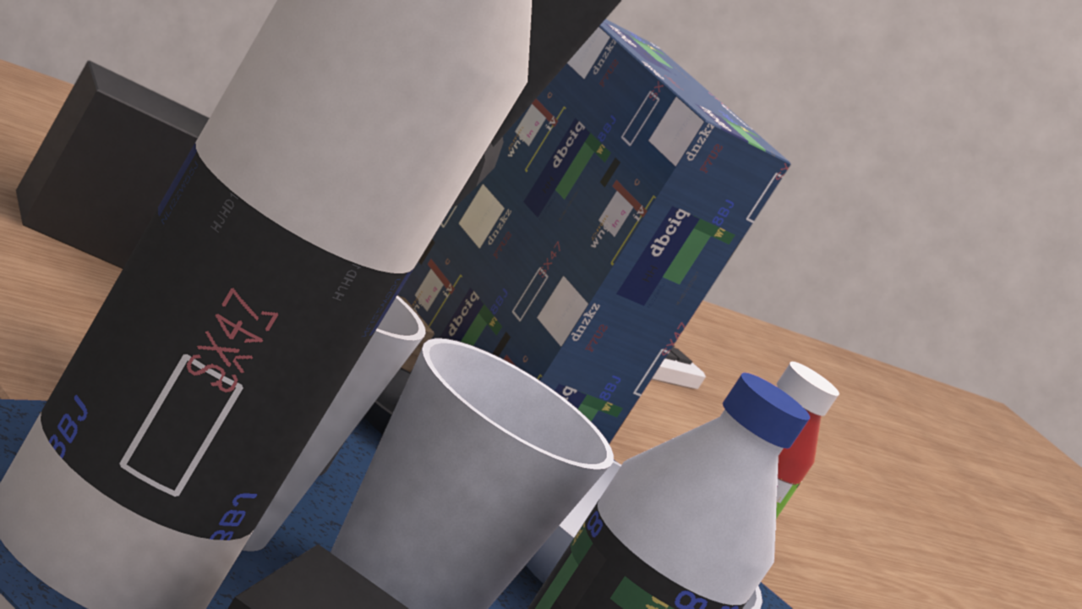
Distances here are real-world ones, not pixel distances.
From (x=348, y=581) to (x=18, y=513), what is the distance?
0.119 metres

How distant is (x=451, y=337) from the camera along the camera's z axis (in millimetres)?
1191

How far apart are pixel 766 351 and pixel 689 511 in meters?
0.975

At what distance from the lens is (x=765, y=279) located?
3598mm

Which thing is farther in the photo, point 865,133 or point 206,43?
point 206,43

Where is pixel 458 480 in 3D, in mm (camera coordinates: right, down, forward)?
(-32, 68, 861)

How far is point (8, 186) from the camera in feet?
3.693

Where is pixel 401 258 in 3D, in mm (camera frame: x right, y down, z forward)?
(-48, -16, 766)

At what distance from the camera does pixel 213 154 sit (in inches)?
29.73

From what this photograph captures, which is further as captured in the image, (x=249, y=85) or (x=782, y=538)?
(x=782, y=538)

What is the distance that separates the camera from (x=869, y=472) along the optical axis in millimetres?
1608

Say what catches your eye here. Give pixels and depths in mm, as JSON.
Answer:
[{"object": "cup", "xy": [467, 480], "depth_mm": 860}]

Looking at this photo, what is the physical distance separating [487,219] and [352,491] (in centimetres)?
23.3

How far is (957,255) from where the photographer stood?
349.7cm

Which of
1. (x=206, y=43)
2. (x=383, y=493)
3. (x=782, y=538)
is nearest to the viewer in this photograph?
(x=383, y=493)

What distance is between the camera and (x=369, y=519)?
884mm

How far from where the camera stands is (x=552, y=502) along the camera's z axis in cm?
87.1

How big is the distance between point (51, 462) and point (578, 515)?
1.280ft
